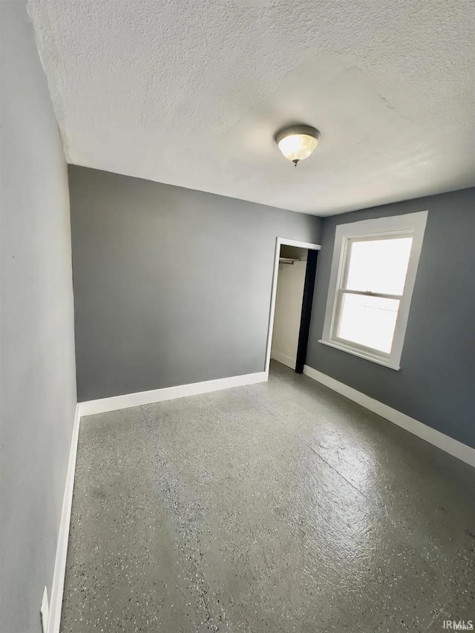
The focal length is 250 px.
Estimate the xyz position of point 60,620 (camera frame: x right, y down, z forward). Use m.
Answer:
(-0.75, 1.29, 1.05)

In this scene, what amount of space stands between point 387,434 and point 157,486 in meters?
2.26

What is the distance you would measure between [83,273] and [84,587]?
2163 mm

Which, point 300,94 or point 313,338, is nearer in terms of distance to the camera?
point 300,94

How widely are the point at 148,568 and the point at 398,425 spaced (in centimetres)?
266

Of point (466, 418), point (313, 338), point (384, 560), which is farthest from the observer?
point (313, 338)

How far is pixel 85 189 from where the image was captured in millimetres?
2234

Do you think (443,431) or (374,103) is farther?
(443,431)

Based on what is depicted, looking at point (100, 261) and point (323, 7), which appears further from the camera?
point (100, 261)

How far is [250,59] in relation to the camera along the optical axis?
3.43 feet

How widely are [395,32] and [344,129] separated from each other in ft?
1.97

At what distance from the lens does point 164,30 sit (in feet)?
3.06

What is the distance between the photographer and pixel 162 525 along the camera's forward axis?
1.48 m

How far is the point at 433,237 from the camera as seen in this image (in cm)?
243

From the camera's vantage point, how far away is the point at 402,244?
9.05ft

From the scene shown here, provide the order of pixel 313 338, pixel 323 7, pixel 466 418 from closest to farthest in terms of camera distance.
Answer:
pixel 323 7 → pixel 466 418 → pixel 313 338

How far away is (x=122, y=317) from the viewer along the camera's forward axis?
101 inches

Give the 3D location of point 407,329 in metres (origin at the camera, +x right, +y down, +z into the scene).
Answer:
(1.82, 0.14, 2.67)

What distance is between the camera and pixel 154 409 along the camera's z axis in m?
2.72

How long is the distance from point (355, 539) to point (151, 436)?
1705 mm

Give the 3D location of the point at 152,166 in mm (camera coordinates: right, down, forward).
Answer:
(-733, -1293, 2139)

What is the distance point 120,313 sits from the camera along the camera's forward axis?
99.9 inches

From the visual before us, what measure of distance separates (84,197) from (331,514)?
3168 millimetres
